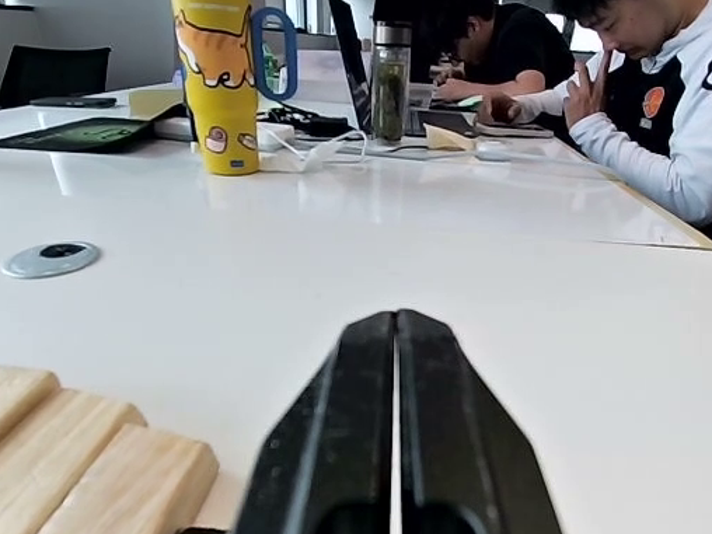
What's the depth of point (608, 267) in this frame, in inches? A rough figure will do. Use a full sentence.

Point (608, 267) appears at a camera distance of 14 in.

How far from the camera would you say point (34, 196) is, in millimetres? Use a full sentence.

From the viewpoint of this photo, point (34, 196) is 461 mm away.

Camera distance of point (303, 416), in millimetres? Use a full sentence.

From where the picture was taken, point (303, 416) is about 65 mm away.

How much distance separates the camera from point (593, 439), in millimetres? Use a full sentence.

Point (593, 439) has a depth from the camera of 179 mm.

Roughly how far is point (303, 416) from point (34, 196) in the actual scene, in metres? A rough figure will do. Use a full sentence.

The real-world distance between point (303, 416) and point (34, 196) is approximately 0.51 m.

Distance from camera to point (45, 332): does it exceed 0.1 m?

yes

